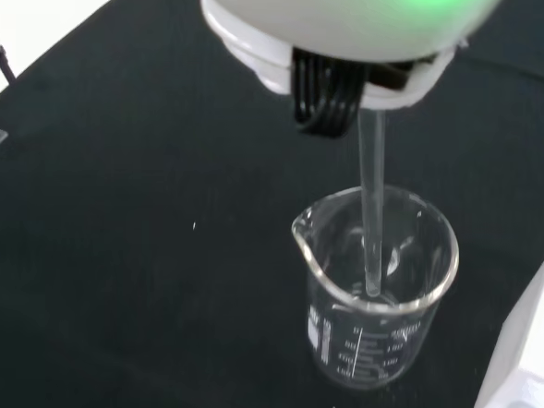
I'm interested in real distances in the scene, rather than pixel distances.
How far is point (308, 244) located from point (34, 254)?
20.7 centimetres

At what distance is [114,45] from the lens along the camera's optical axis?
509mm

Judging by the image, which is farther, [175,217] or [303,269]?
[175,217]

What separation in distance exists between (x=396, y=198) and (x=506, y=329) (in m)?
0.104

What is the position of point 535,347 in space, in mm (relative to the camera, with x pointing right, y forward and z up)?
(107, 228, -58)

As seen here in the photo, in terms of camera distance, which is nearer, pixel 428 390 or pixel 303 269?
pixel 428 390

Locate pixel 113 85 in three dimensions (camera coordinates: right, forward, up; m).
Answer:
(-0.132, 0.475, 0.099)

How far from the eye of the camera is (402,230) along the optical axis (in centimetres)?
27.1

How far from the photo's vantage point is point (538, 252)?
35.3 cm

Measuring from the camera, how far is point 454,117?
43.2 centimetres

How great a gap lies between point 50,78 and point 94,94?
47 millimetres

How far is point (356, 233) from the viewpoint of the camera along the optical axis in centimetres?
27.9

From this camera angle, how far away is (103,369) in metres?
0.320

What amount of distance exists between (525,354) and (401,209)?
0.081m

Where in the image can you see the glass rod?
(372, 206)

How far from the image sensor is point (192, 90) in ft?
1.531

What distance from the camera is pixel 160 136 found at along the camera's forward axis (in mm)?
435
